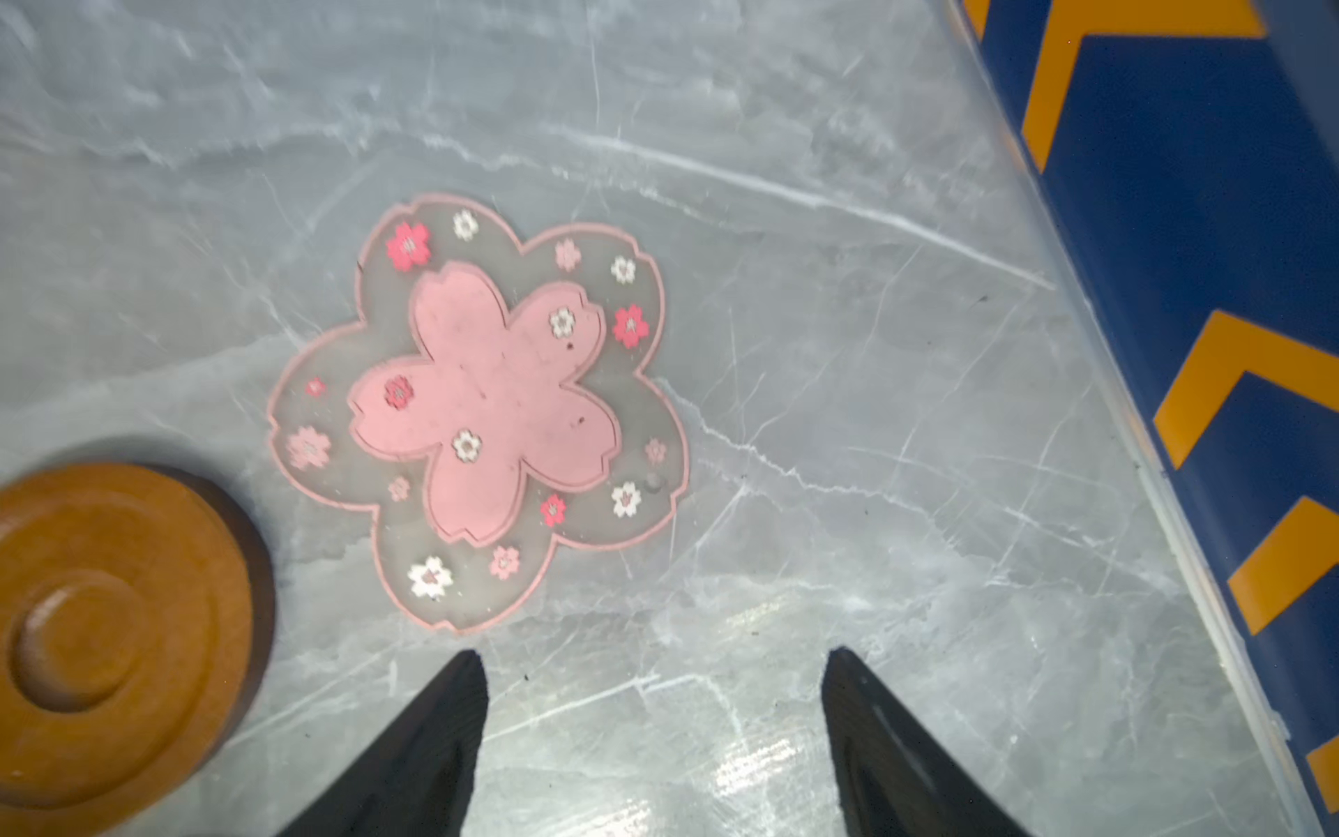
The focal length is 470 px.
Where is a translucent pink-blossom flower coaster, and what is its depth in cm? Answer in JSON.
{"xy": [471, 413], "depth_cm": 17.9}
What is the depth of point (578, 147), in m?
0.198
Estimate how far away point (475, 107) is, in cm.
19.6
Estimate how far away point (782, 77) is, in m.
0.211
